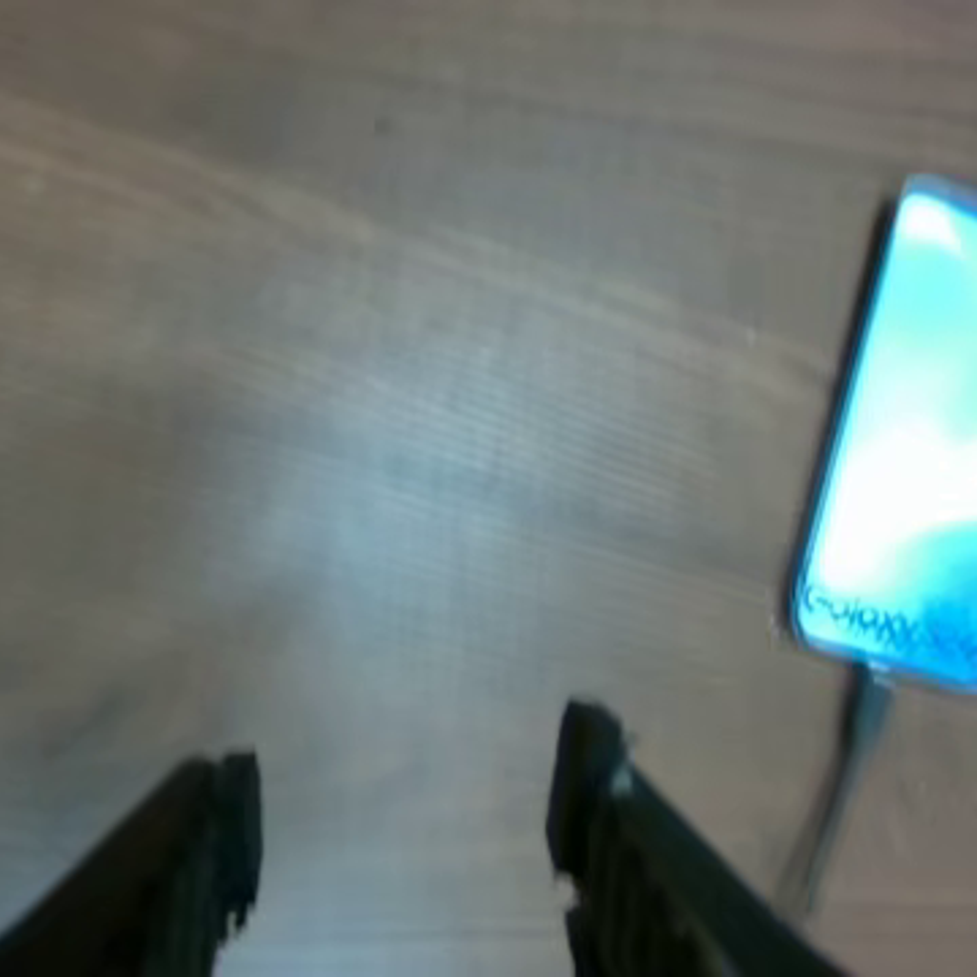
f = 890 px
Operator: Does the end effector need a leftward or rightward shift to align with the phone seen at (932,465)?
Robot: Pretty sure it's right.
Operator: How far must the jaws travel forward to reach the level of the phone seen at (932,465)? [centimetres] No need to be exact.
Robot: 20 centimetres in the pointing direction.
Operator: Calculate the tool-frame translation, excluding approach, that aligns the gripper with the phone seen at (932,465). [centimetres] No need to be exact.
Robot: The gripper should go 19 centimetres to the right and 5 centimetres down.
